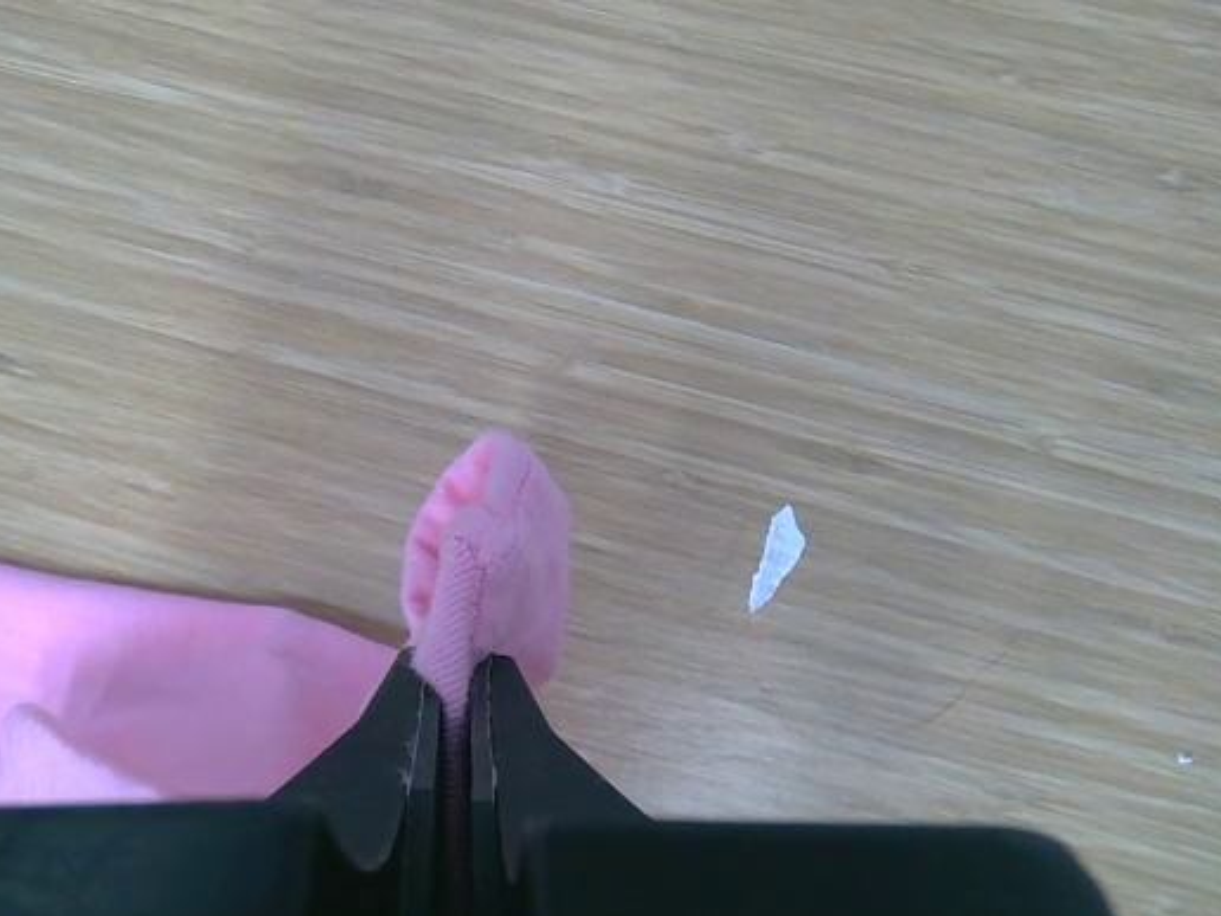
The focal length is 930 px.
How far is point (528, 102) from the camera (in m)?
0.251
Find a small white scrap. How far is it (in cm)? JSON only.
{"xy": [786, 543], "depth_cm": 24.7}
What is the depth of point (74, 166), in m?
0.262
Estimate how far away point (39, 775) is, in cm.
24.0
